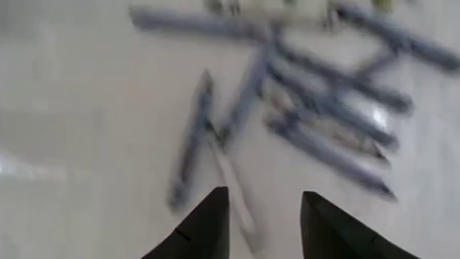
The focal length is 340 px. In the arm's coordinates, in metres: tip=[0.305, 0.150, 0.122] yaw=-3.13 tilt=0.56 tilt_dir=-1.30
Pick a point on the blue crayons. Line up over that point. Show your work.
Blue crayons: at (315, 107)
Where the gripper would land: (277, 208)
Gap right in the picture ≈ 0.025 m
Gap up in the picture ≈ 0.062 m
Picture right, in the arm's axes = (cos(yaw), sin(yaw)) = (cos(-3.13), sin(-3.13)) = (-1.000, -0.012)
Picture up, in the arm's axes = (-sin(yaw), cos(yaw)) = (0.012, -1.000)
Move = gap right × picture right + gap up × picture up = 0.025 × (-1.000, -0.012) + 0.062 × (0.012, -1.000) = (-0.024, -0.062) m
Target = tip + move = (0.305, 0.150) + (-0.024, -0.062) = (0.281, 0.088) m
Distance to move = √((-0.024)² + (-0.062)²) = 0.066 m
Lined up already (within 0.02 m)? 0.066 ≥ 0.02, so no
